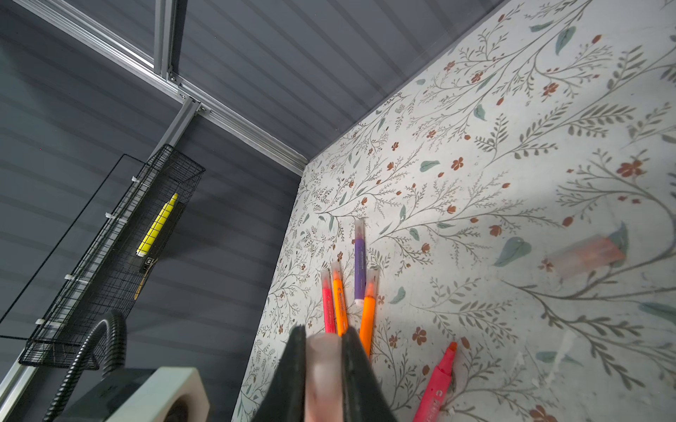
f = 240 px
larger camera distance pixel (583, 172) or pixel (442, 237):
pixel (442, 237)
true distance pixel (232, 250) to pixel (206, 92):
0.430 m
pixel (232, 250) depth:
0.649 m
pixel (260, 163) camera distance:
0.769 m
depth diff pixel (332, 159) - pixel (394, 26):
0.193 m
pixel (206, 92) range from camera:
0.680 m
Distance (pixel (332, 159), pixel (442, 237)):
0.404 m
